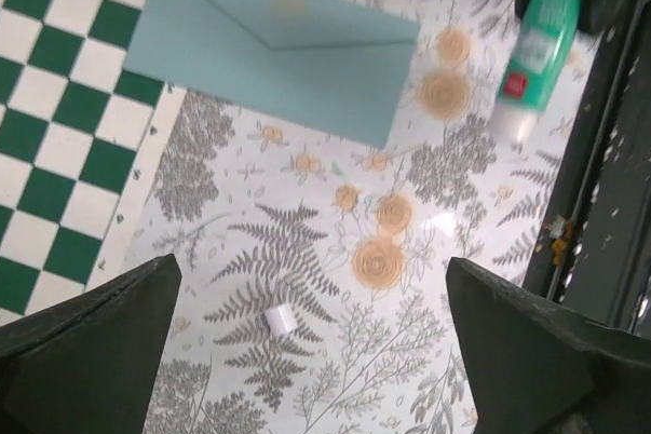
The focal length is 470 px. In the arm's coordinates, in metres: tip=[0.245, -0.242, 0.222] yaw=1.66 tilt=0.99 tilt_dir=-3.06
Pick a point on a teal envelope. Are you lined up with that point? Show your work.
Teal envelope: pixel (244, 38)
Going straight down, the gripper lands at: (305, 266)
Error right in the image ≈ -0.051 m
Error up in the image ≈ 0.182 m
Image right, in the arm's axes = (cos(yaw), sin(yaw)) = (cos(1.66), sin(1.66)) = (-0.089, 0.996)
Image up, in the arm's axes = (-sin(yaw), cos(yaw)) = (-0.996, -0.089)
Move = error right * image right + error up * image up = -0.051 * (-0.089, 0.996) + 0.182 * (-0.996, -0.089) = (-0.177, -0.067) m
New position = tip + move = (0.245, -0.242) + (-0.177, -0.067) = (0.068, -0.309) m
Length of the move = sqrt((-0.177)^2 + (-0.067)^2) = 0.189 m
Lined up (within 0.02 m)? 0.189 >= 0.02, so no
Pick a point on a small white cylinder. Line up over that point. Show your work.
Small white cylinder: pixel (280, 315)
Going straight down, the gripper lands at: (305, 266)
Error right in the image ≈ -0.018 m
Error up in the image ≈ -0.037 m
Image right, in the arm's axes = (cos(yaw), sin(yaw)) = (cos(1.66), sin(1.66)) = (-0.089, 0.996)
Image up, in the arm's axes = (-sin(yaw), cos(yaw)) = (-0.996, -0.089)
Move = error right * image right + error up * image up = -0.018 * (-0.089, 0.996) + (-0.037) * (-0.996, -0.089) = (0.038, -0.015) m
New position = tip + move = (0.245, -0.242) + (0.038, -0.015) = (0.283, -0.257) m
Length of the move = sqrt(0.038^2 + (-0.015)^2) = 0.041 m
Already lined up (within 0.02 m)? 0.041 >= 0.02, so no
